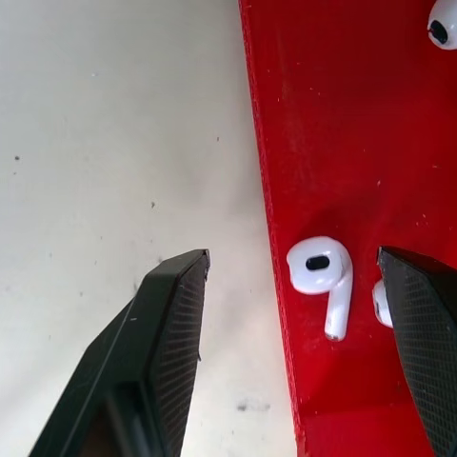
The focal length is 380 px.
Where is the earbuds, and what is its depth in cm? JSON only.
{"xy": [318, 268], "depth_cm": 10.8}
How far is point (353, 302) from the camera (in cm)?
12.2
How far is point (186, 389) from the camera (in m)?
0.08
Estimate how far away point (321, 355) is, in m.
0.12
